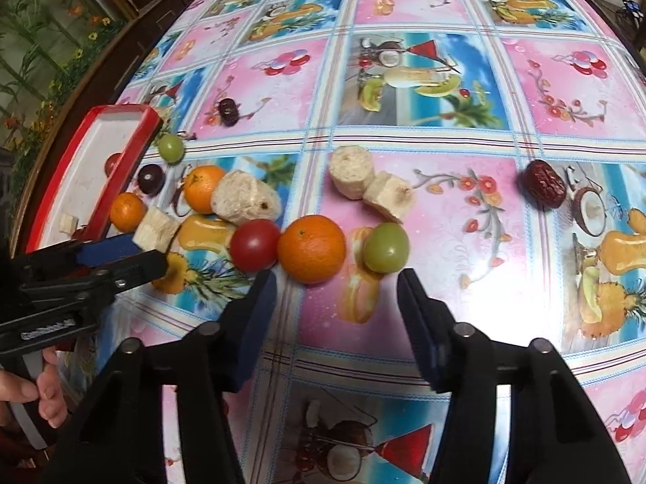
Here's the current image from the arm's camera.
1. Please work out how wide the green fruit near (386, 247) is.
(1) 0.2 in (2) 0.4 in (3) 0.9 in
(3)
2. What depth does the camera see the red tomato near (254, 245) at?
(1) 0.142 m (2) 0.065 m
(1)
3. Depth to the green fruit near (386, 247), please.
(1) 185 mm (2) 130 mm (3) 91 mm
(2)
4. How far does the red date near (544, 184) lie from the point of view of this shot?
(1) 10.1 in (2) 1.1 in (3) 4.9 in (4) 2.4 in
(3)
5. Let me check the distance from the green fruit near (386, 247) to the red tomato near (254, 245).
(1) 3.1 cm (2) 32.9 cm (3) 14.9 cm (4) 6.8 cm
(4)
